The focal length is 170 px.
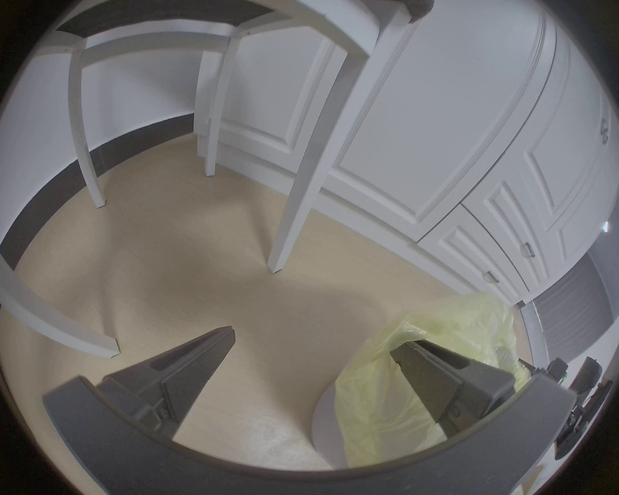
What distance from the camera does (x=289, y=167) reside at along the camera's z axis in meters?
0.426

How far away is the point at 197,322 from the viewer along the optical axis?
223 millimetres

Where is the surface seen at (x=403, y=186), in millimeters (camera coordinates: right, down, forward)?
(238, -159, 374)

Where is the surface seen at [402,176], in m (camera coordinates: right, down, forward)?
(0.230, -0.179, 0.357)

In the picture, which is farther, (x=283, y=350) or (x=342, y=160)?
(x=342, y=160)

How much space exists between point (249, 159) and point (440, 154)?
50.4cm

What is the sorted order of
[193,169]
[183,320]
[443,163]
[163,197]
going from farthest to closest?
[193,169], [163,197], [443,163], [183,320]

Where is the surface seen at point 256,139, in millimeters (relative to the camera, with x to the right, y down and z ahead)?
(-140, -293, 386)

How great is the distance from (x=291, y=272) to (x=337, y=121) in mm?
283

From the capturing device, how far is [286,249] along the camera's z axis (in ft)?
0.916

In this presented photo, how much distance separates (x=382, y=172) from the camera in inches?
14.52

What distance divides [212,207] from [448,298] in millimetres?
836

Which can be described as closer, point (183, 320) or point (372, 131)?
point (183, 320)

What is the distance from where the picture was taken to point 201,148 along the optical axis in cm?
45.2

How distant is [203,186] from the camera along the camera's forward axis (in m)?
0.402

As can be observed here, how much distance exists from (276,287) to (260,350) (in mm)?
119

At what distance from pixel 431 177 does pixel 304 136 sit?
32.5 cm

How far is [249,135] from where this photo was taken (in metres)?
0.383

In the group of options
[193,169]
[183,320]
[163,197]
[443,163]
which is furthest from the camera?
[193,169]

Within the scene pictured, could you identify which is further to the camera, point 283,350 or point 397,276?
point 397,276

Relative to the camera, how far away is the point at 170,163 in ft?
1.338

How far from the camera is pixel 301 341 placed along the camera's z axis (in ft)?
0.880

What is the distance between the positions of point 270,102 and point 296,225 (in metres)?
0.332
